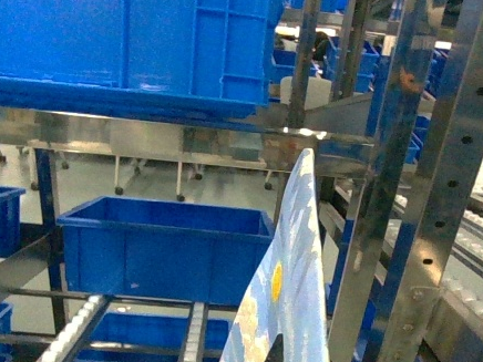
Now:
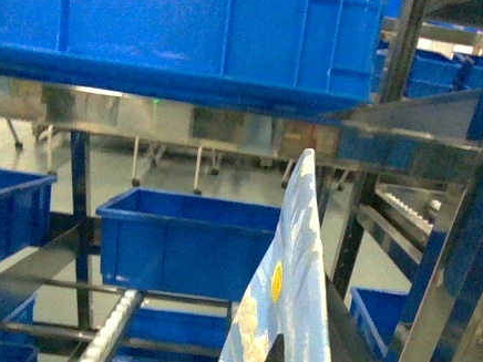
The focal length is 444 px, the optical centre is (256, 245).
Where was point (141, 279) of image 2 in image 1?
[105, 284]
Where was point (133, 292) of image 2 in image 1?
[97, 297]
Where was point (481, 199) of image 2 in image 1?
[381, 191]
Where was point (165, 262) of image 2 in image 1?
[127, 267]
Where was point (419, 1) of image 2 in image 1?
[360, 4]
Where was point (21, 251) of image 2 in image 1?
out of view
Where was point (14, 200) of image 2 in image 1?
out of view
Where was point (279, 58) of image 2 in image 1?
[175, 69]
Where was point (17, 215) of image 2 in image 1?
out of view
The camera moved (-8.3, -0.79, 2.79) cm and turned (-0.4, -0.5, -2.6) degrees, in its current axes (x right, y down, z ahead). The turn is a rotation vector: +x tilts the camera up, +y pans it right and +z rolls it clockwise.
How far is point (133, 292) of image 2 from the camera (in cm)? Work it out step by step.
In image 1: (97, 297)
Lens distortion: small
Corrected for the turn = (97, 297) rotated by (0.4, 0.5, 2.6) degrees = (99, 287)
Parallax in x = 99 - 133 = -34 px
Pixels from centre = 99 - 256 = -157 px
Depth = (focal length · move right - pixels from centre · move ahead) / parallax = (444 · (-8.3) - (-157) · 2.79) / (-34) = (-3685.2 - (-438.03)) / (-34) = -3247.17 / (-34) = 95.5 cm
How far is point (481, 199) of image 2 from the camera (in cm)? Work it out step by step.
In image 1: (381, 191)
Lens distortion: small
Corrected for the turn = (381, 191) rotated by (0.4, 0.5, 2.6) degrees = (388, 194)
Parallax in x = 388 - 481 = -93 px
Pixels from centre = 388 - 256 = 132 px
Depth = (focal length · move right - pixels from centre · move ahead) / parallax = (444 · (-8.3) - 132 · 2.79) / (-93) = (-3685.2 - 368.28) / (-93) = -4053.48 / (-93) = 43.6 cm
